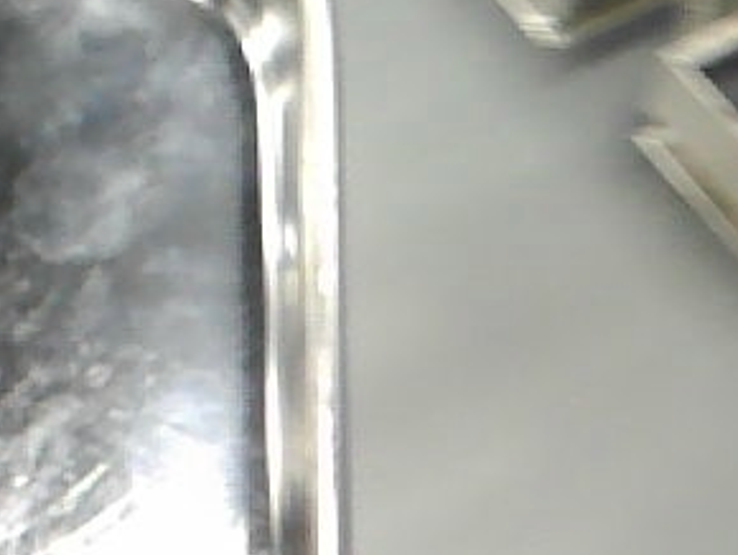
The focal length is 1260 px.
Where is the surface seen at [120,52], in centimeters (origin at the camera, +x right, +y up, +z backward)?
(-3.3, 3.0, -16.9)

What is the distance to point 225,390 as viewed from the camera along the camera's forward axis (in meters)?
0.159

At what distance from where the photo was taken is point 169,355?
15.9 centimetres

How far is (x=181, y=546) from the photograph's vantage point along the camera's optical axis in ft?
0.499

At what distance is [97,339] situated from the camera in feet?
0.519

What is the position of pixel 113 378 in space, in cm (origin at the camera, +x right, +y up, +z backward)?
(-3.2, -1.3, -15.7)

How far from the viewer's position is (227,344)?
0.531ft

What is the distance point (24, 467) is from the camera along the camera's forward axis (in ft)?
0.506

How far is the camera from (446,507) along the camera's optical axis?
1.034 m

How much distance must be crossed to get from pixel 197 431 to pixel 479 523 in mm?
887

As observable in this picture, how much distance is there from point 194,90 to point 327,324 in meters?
0.037

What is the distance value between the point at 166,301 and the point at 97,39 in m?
0.037

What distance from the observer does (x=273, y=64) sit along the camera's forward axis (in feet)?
0.586

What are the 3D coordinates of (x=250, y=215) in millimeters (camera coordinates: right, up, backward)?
(-16, 8, -171)

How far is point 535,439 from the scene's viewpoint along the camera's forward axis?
1.018 meters
